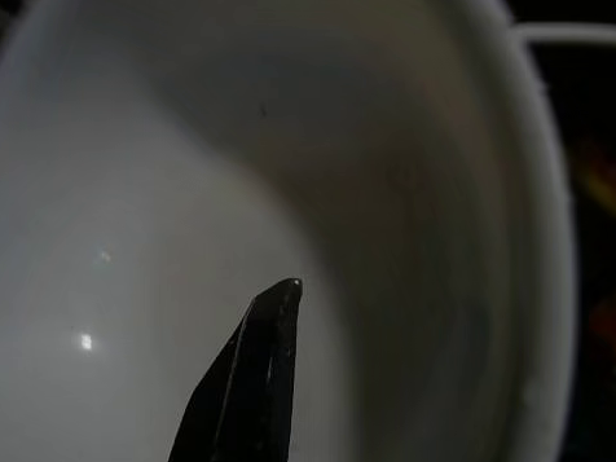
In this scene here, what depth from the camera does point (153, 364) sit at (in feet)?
0.46

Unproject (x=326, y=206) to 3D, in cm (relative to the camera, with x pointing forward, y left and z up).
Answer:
(13.0, -0.5, 0.6)

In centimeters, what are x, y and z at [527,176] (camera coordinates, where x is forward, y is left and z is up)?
(6.6, -2.9, 0.7)

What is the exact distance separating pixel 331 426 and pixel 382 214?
47 millimetres

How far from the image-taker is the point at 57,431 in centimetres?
13.3

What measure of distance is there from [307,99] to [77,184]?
2.58 inches

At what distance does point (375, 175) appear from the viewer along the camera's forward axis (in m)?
0.12

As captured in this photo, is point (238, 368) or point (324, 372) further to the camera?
point (324, 372)

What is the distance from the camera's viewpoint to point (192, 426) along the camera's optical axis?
73 mm

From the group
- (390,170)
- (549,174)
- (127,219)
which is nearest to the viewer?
(549,174)

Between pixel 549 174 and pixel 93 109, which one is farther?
pixel 93 109

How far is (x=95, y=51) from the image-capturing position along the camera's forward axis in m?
0.13

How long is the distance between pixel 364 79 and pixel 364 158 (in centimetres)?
1.8

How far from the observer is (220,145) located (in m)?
0.14

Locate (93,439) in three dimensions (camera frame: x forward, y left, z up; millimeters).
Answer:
(134, 53, -51)

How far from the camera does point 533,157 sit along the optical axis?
0.213ft

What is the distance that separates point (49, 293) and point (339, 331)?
0.08 meters

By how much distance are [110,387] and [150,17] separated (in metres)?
0.09

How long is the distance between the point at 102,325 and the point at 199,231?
0.04 m

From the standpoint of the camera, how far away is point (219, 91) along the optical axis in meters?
0.13

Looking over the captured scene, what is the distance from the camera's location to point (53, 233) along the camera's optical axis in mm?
142

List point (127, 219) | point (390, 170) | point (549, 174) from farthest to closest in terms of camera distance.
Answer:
point (127, 219), point (390, 170), point (549, 174)
